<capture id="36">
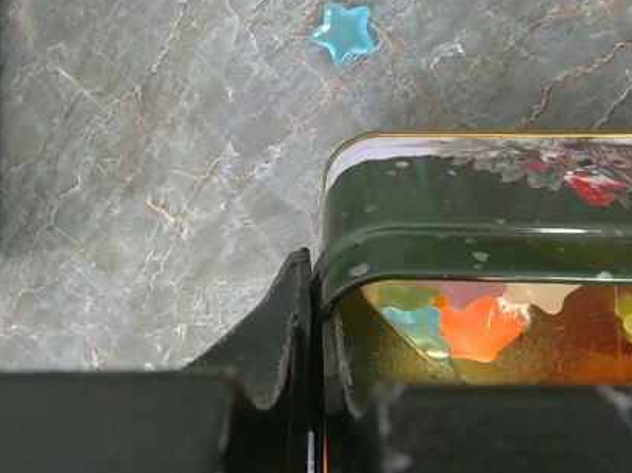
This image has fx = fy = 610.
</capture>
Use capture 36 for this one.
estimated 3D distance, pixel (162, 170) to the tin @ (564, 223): 177mm.
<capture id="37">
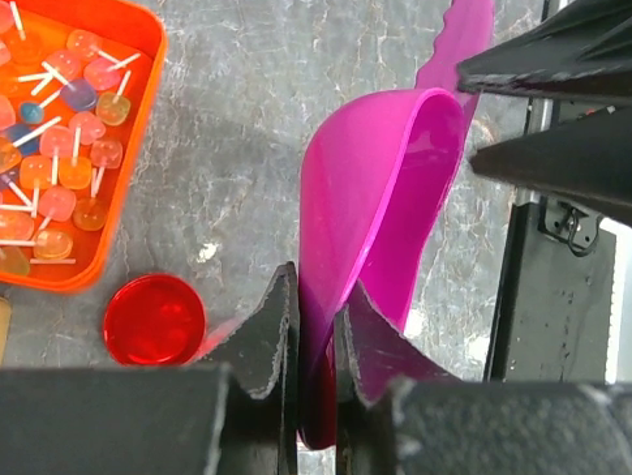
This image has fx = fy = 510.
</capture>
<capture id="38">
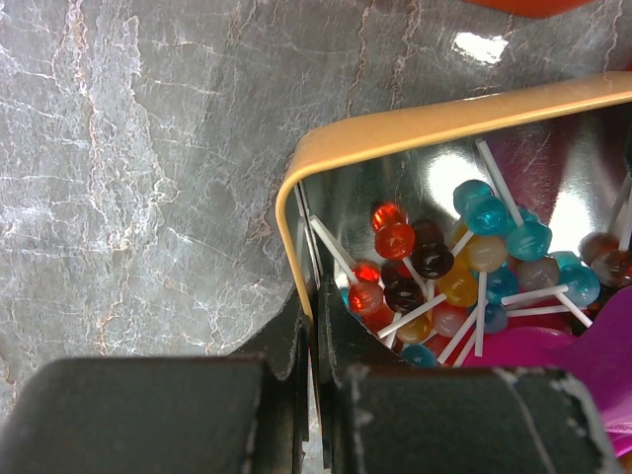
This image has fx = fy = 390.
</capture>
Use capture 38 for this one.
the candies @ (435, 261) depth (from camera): 139mm.
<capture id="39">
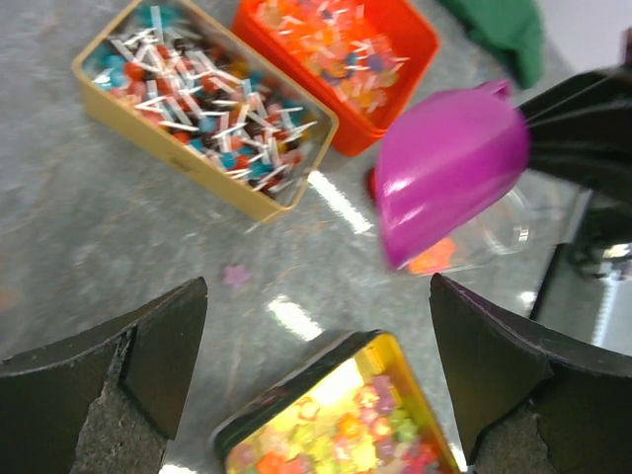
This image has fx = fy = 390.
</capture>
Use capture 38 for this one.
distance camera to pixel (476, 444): 29mm.
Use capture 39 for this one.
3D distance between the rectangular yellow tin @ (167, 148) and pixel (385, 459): 339mm.
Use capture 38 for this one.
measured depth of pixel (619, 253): 137mm.
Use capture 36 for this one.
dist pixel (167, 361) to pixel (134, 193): 84mm.
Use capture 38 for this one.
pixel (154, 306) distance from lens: 186mm.
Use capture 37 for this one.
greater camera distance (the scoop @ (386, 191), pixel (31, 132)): Pixel (31, 132).
